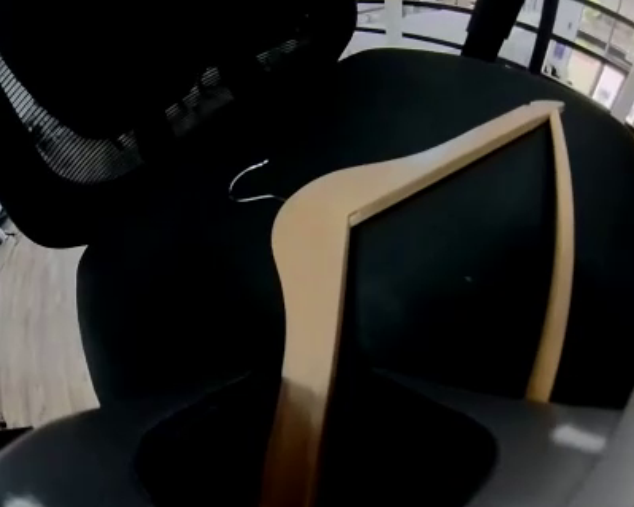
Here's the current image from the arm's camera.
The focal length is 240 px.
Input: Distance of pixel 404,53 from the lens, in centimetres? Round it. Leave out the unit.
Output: 25
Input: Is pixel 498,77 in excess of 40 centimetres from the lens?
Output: no
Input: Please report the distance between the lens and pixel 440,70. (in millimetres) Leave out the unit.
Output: 214
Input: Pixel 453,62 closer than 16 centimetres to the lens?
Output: no
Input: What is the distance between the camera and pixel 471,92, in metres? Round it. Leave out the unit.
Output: 0.19
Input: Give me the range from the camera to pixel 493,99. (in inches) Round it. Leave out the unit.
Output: 7
